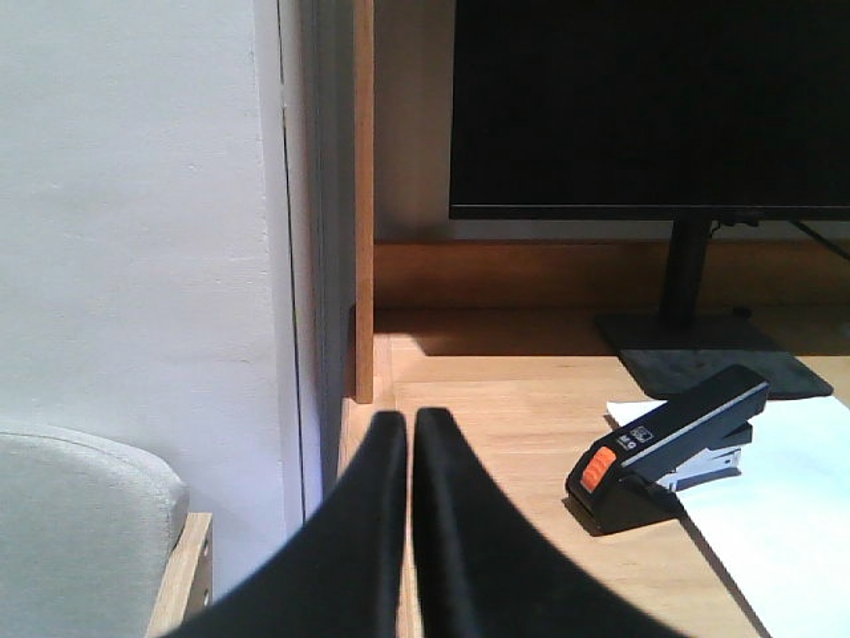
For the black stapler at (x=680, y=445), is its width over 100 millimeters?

No.

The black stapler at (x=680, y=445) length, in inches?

5.6 inches.

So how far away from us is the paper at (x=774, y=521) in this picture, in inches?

17.2 inches.

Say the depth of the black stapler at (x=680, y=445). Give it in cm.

43.7 centimeters.

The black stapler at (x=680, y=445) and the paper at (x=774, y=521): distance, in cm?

8.0 centimeters.

